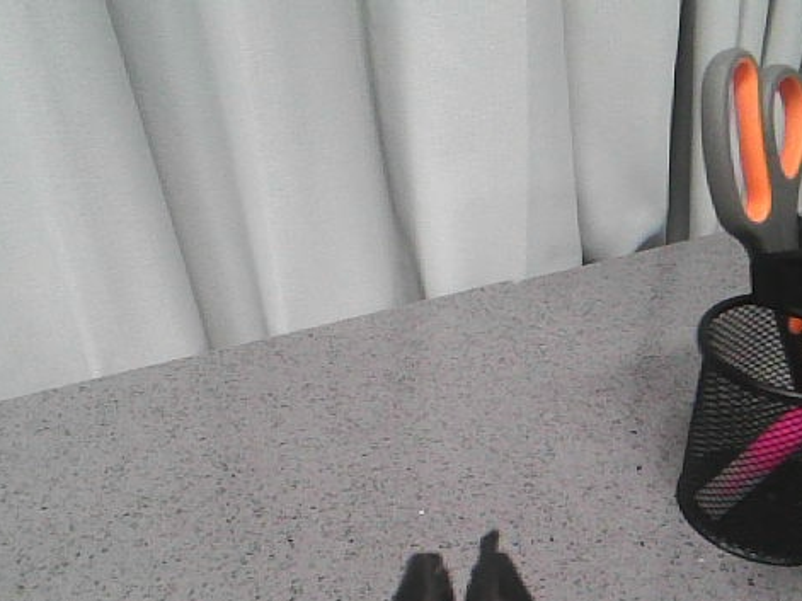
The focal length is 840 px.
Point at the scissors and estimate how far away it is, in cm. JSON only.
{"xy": [761, 217], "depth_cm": 32.9}
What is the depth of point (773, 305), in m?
0.345
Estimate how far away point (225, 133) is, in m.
0.485
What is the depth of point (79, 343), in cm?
50.2
